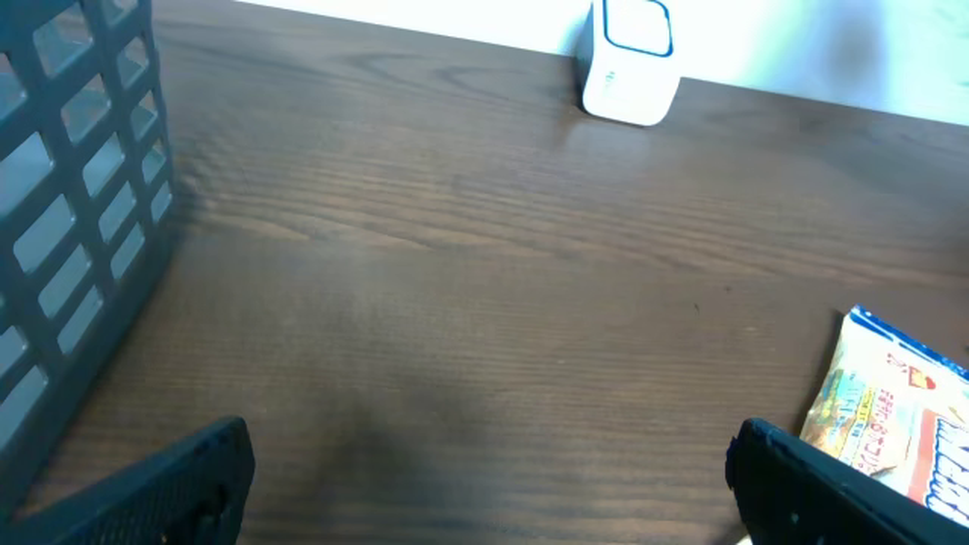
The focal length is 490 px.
**Which way is the packet, left or right of the gripper jaws?
[A] left
[B] right**
B

**What distance along the pointing axis separates the jaws from the packet?
[A] 126 mm
[B] 197 mm**
A

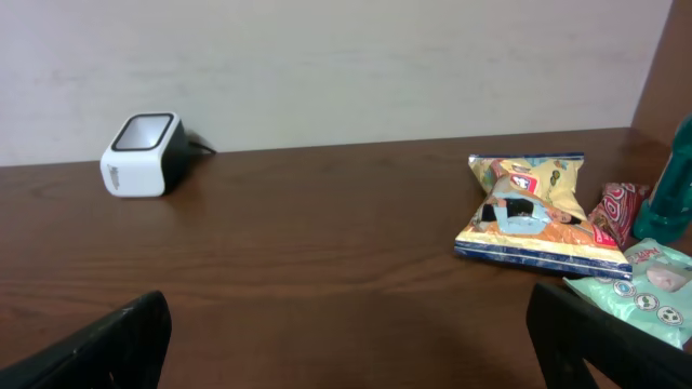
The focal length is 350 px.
**Which way is the green packet, left or right of the gripper jaws?
[A] right
[B] left**
A

**What distance along the pointing axis separates the jaws from the teal container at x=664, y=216?
[A] 234 mm
[B] 385 mm**
A

